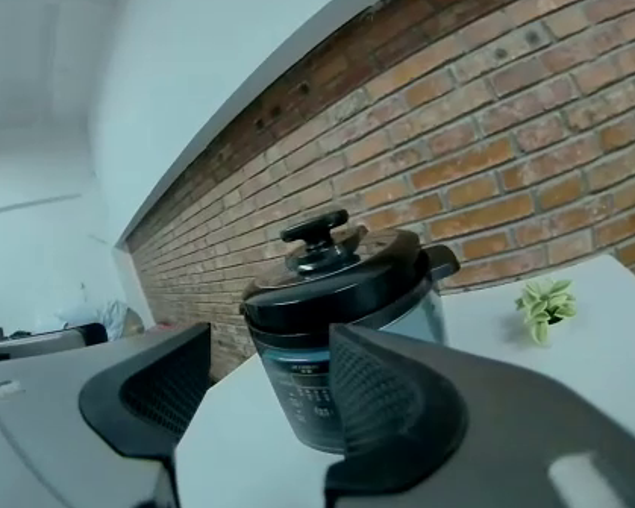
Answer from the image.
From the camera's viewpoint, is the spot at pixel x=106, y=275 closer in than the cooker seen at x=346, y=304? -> no
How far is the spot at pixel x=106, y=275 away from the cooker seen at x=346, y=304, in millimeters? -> ~2709 millimeters
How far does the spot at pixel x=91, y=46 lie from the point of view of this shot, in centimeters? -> ~83.8 centimeters
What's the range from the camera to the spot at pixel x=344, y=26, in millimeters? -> ~414 millimeters
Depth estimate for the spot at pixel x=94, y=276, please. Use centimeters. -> ~168.3 centimeters
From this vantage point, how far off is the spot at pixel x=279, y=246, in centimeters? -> ~77.1 centimeters
